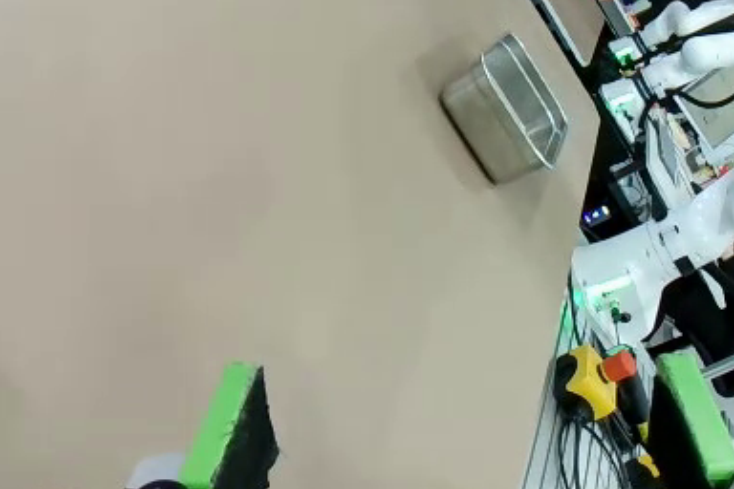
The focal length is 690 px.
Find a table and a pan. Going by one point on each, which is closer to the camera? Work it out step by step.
Table: at (130, 100), depth: about 31.0 cm
Pan: at (505, 107), depth: about 60.0 cm
Depths: 31.0 < 60.0
Closer: table
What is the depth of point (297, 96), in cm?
43.7
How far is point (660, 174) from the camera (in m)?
2.22
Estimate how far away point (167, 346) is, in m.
0.27
